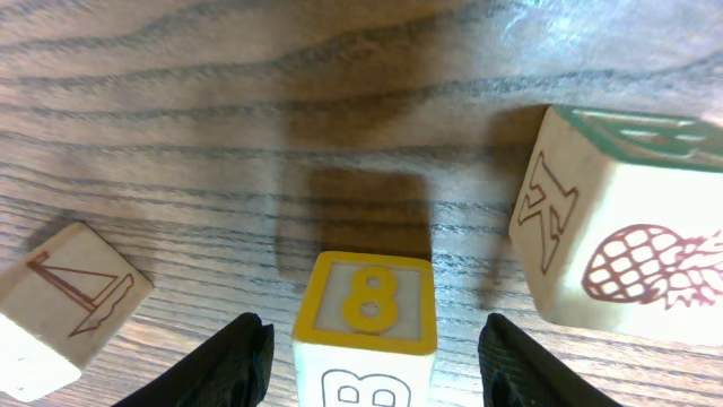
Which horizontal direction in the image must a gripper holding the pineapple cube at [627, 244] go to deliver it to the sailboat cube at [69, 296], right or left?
left
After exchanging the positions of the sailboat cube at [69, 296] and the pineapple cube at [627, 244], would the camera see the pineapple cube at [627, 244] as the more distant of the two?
yes
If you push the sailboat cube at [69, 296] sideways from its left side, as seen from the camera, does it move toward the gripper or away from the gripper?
toward the gripper
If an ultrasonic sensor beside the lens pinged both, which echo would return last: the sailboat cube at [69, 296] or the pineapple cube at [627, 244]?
the sailboat cube
